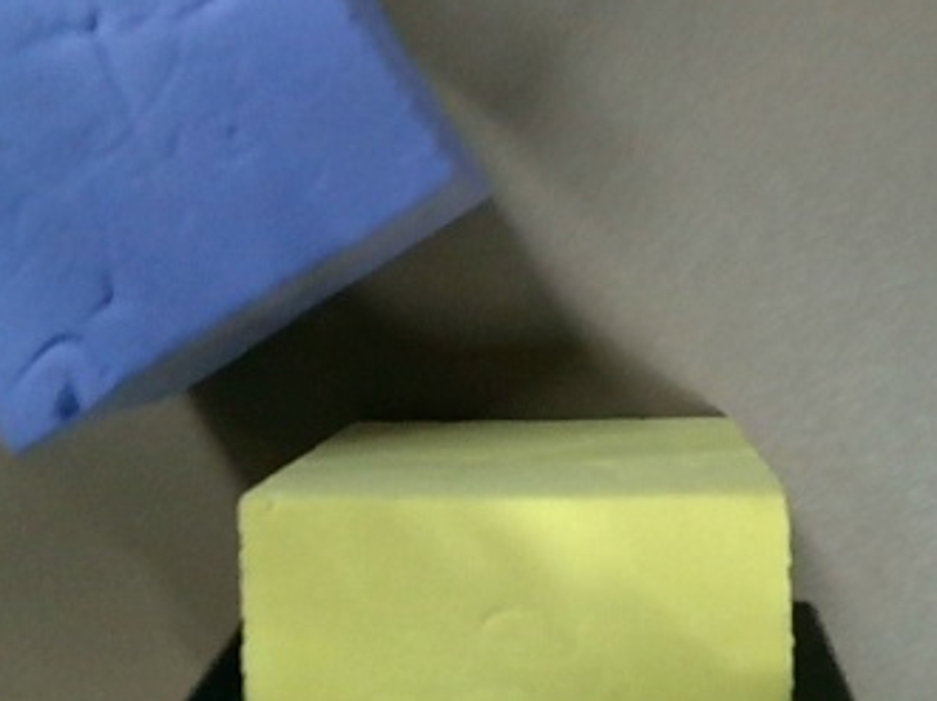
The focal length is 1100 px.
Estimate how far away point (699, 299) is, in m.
0.18
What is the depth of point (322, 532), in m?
0.12
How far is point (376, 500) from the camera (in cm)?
12.2
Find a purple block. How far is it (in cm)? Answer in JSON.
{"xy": [117, 97], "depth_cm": 12.6}
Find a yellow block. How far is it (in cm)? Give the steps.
Pixel: (521, 665)
Endpoints: (244, 676), (789, 668)
Size in pixels = √((789 - 244)² + (676 - 668)²) = 545 px
Physical size ≈ 6.1 cm
Depth = focal length · physical size / size in pixels = 1100 · 6.1 / 545 = 12.3 cm
